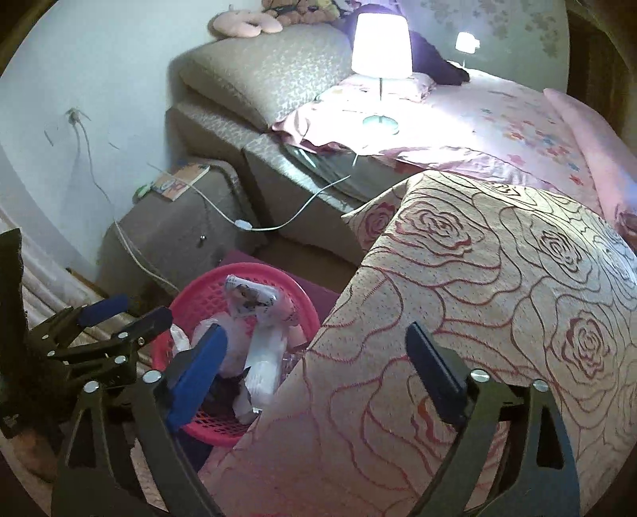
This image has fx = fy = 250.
* **the point at (325, 243) depth:** 86.9 centimetres
* **the rose-patterned bedspread at (498, 278) observed depth:** 15.0 centimetres
* **estimated depth of the point at (454, 274):** 16.1 centimetres
* **the point at (393, 415) depth estimate:** 11.7 centimetres
* **the point at (255, 276) distance from lens:** 28.4 centimetres
* **camera range to the point at (458, 194):** 20.6 centimetres
* **the point at (418, 428) distance from viewpoint:** 10.9 centimetres
